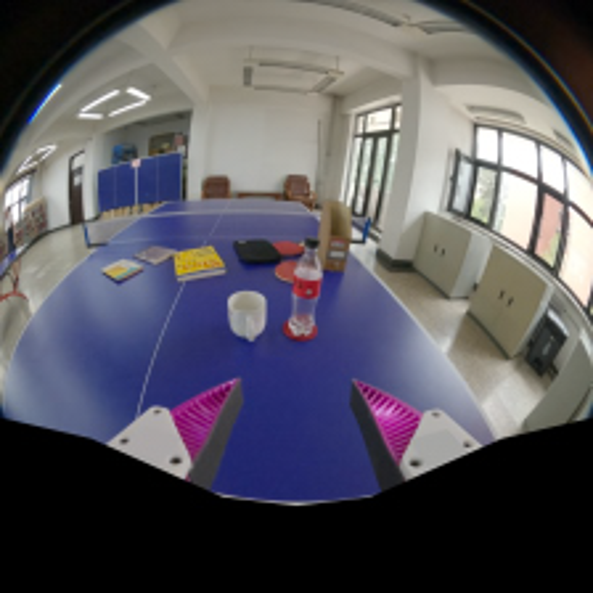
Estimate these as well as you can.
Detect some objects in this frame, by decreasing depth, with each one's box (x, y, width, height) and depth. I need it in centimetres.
1. brown armchair: [283, 175, 35, 34]; 580.8 cm
2. brown armchair: [201, 175, 29, 24]; 522.9 cm
3. beige metal cabinet: [413, 212, 77, 87]; 244.5 cm
4. red table tennis paddle: [273, 241, 31, 16]; 108.4 cm
5. black pouch: [233, 238, 48, 24]; 100.8 cm
6. small colorful book: [135, 246, 42, 19]; 90.0 cm
7. cardboard box: [318, 201, 34, 72]; 86.9 cm
8. small colorful book: [175, 246, 50, 35]; 83.5 cm
9. small colorful book: [103, 259, 40, 22]; 77.3 cm
10. white mug: [228, 291, 39, 51]; 58.7 cm
11. clear plastic bottle: [289, 238, 34, 98]; 48.8 cm

